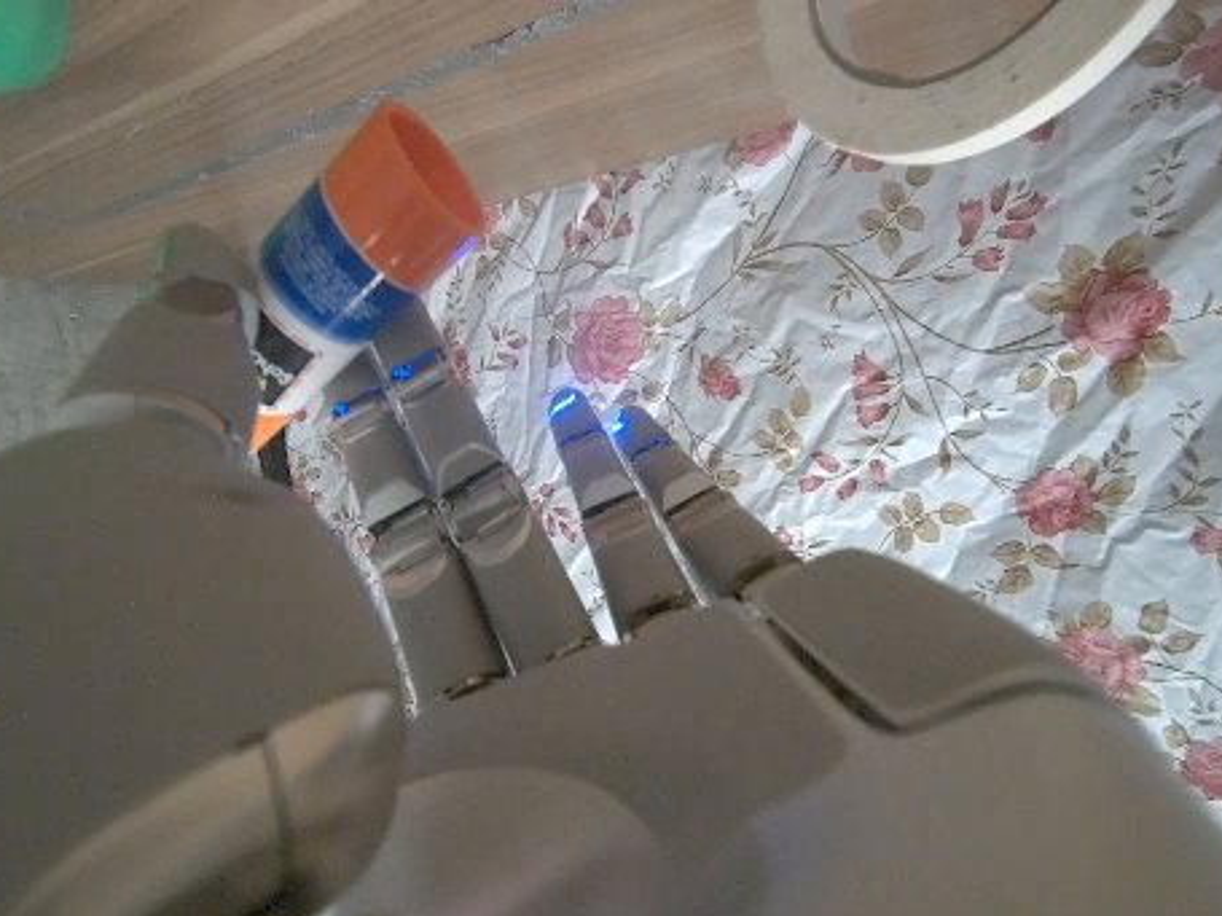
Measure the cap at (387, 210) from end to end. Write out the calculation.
Physical size ~ 2.6 cm
Edges: (355, 243), (448, 150)
Size in pixels = sqrt((448 - 355)**2 + (243 - 150)**2) = 132 px
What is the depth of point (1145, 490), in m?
0.421
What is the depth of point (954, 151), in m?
0.179
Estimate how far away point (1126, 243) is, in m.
0.406
